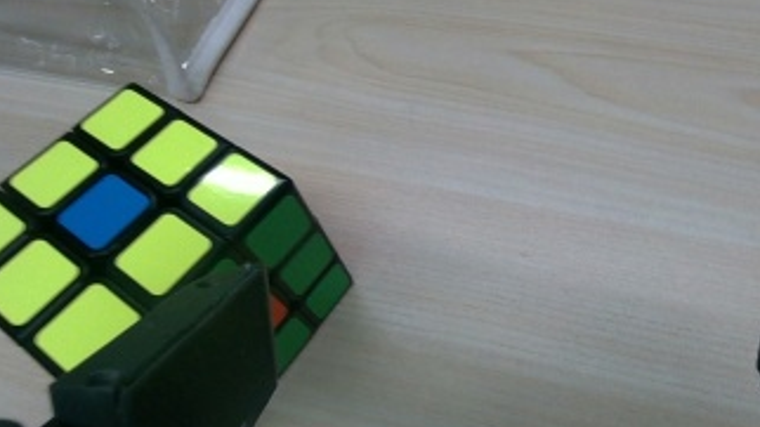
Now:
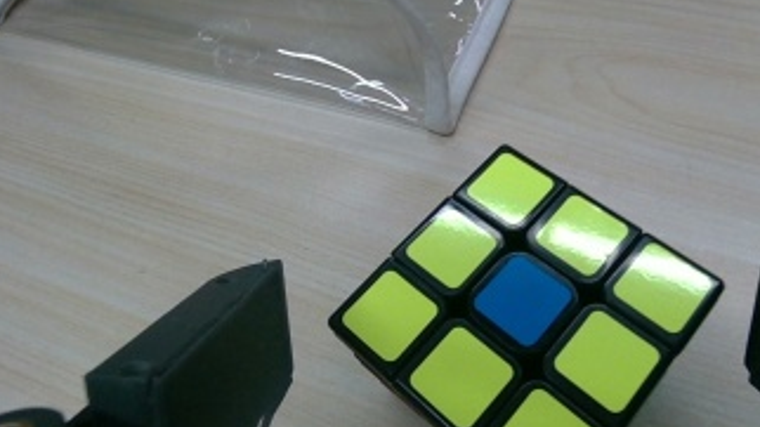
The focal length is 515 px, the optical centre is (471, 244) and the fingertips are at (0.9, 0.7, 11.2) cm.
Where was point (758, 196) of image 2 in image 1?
[469, 133]
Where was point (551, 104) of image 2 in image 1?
[295, 67]
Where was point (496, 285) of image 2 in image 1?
[83, 201]
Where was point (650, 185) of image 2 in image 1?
[373, 131]
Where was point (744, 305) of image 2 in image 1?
[435, 228]
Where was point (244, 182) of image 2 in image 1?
out of view
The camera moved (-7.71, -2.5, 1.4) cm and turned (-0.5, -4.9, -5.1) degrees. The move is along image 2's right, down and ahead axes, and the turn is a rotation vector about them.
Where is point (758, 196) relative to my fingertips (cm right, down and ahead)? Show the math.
Same point in image 1: (469, 133)
Lens distortion: small
With the camera's turn undone = (469, 133) rotated by (0.5, 4.9, 5.1) degrees = (523, 130)
Shift in x = 523 − 758 = -235 px
Pixels from centre = 523 − 471 = 52 px
Depth = (focal length × move right − pixels from centre × move ahead) / shift = (515 × (-7.71) − 52 × 1.4) / (-235) = (-3970.65 − 72.8) / (-235) = -4043.45 / (-235) = 17.2 cm
Right of the camera = (x − centre x) × depth / focal length = (758 − 471) × 17.2 / 515 = 9.6 cm
Down from the camera = (y − centre y) × depth / focal length = (196 − 244) × 17.2 / 515 = -1.6 cm
From the fingertips = (right, down, depth) − fingertips = (9.6, -1.6, 17.2) − (0.9, 0.7, 11.2) = (8.7, -2.3, 6.0) cm
Would closing now pinch that exact spot? no
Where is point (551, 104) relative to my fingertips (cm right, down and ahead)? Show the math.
Same point in image 1: (295, 67)
Lens distortion: small
With the camera's turn undone = (295, 67) rotated by (0.5, 4.9, 5.1) degrees = (358, 53)
Shift in x = 358 − 551 = -193 px
Pixels from centre = 358 − 471 = -113 px
Depth = (focal length × move right − pixels from centre × move ahead) / shift = (515 × (-7.71) − (-113) × 1.4) / (-193) = (-3970.65 − (-158.2)) / (-193) = -3812.45 / (-193) = 19.8 cm
Right of the camera = (x − centre x) × depth / focal length = (551 − 471) × 19.8 / 515 = 3.1 cm
Down from the camera = (y − centre y) × depth / focal length = (104 − 244) × 19.8 / 515 = -5.4 cm
From the fingertips = (right, down, depth) − fingertips = (3.1, -5.4, 19.8) − (0.9, 0.7, 11.2) = (2.2, -6.1, 8.6) cm
Would closing now pinch that exact spot? no
